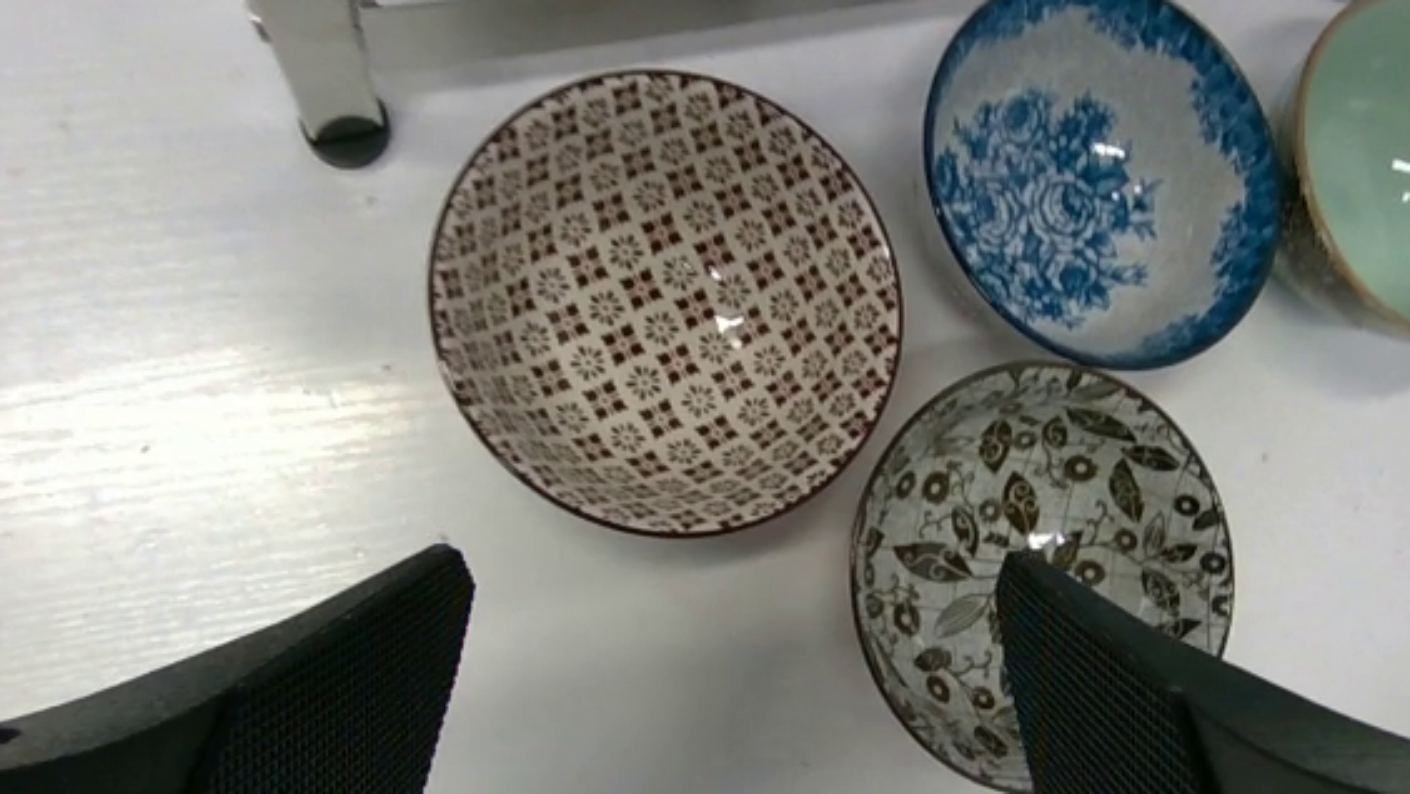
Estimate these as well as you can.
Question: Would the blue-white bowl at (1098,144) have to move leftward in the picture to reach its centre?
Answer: Yes.

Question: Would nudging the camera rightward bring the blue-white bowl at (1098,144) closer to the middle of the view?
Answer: Yes.

